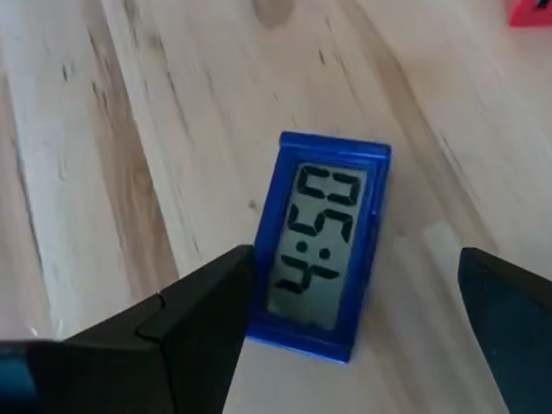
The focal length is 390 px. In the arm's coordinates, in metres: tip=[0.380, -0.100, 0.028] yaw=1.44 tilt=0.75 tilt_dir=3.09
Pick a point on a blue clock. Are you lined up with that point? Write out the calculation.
Blue clock: pixel (319, 247)
Where the gripper would land, going straight down: (357, 271)
Error right in the image ≈ -0.011 m
Error up in the image ≈ 0.008 m
Image right, in the arm's axes = (cos(yaw), sin(yaw)) = (cos(1.44), sin(1.44)) = (0.130, 0.991)
Image up, in the arm's axes = (-sin(yaw), cos(yaw)) = (-0.991, 0.130)
Move = error right · image right + error up · image up = -0.011 · (0.130, 0.991) + 0.008 · (-0.991, 0.130) = (-0.009, -0.010) m
Goal = tip + move = (0.380, -0.100) + (-0.009, -0.010) = (0.371, -0.110) m
Length of the move = √((-0.009)² + (-0.010)²) = 0.013 m
Lined up (within 0.02 m)? 0.013 < 0.02, so yes
